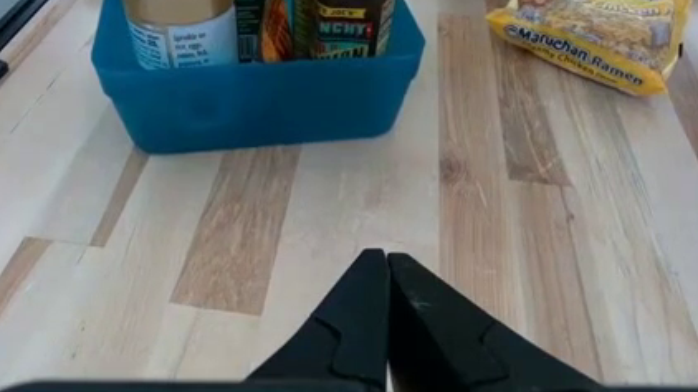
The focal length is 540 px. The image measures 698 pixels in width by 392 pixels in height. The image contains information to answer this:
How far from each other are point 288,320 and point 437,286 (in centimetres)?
18.6

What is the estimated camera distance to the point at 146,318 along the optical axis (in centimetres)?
25.6

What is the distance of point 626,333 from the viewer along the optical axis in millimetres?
273

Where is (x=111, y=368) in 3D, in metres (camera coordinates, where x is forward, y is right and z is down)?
(0.240, -0.106, 0.077)

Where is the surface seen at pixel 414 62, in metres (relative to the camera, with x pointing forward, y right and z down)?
(0.305, 0.037, -0.076)

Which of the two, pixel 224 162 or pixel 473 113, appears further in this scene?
pixel 473 113

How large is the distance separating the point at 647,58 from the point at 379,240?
0.789 ft

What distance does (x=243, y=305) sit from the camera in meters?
0.266

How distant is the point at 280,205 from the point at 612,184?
0.686 ft

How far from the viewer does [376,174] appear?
33.1 cm

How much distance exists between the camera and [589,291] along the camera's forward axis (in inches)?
11.31

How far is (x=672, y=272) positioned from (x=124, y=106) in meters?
0.316

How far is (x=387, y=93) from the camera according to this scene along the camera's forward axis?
12.64 inches

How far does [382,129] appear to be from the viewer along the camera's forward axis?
0.348 m

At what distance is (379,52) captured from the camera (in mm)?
316

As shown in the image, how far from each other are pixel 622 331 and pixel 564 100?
18.5 centimetres

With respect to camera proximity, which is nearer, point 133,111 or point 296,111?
point 133,111

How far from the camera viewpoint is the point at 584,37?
0.387 metres

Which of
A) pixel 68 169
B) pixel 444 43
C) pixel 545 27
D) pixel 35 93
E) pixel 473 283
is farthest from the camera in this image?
pixel 444 43

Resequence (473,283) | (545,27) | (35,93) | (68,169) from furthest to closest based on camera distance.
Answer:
(545,27), (35,93), (68,169), (473,283)

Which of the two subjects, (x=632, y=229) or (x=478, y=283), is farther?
(x=632, y=229)

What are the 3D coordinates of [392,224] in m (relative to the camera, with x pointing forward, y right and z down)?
(0.307, 0.025, 0.016)

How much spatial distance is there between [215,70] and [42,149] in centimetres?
12.9
